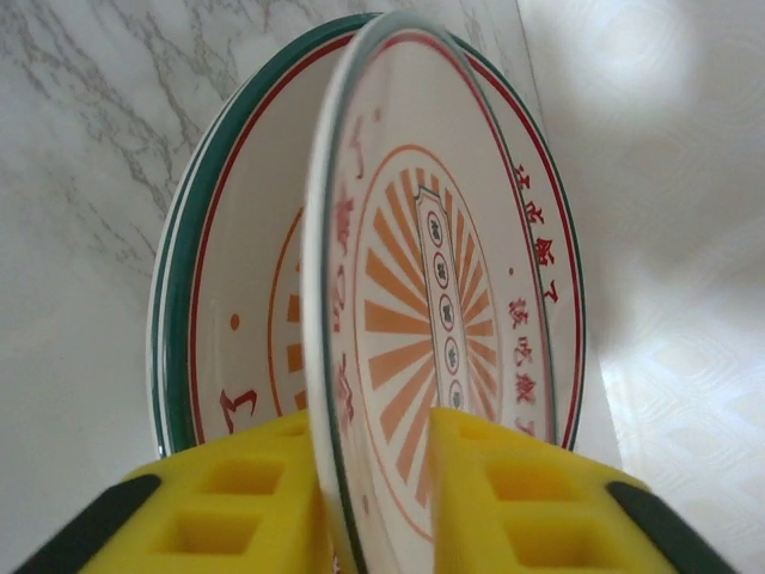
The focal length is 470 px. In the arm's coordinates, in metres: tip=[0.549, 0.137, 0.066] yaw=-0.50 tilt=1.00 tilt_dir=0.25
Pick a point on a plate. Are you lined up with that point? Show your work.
Plate: pixel (224, 349)
Where the gripper would land if it went straight down: (278, 408)
Offset right in the picture ≈ -0.019 m
Offset up in the picture ≈ 0.017 m
Picture right, in the arm's axes = (cos(yaw), sin(yaw)) = (cos(-0.50), sin(-0.50)) = (0.878, -0.479)
Picture up, in the arm's axes = (-sin(yaw), cos(yaw)) = (0.479, 0.878)
Move = offset right · picture right + offset up · picture up = -0.019 · (0.878, -0.479) + 0.017 · (0.479, 0.878) = (-0.009, 0.024) m
Goal = tip + move = (0.549, 0.137) + (-0.009, 0.024) = (0.540, 0.161) m
Distance to move = √((-0.009)² + 0.024²) = 0.026 m
Lined up (within 0.02 m)? 0.026 ≥ 0.02, so no
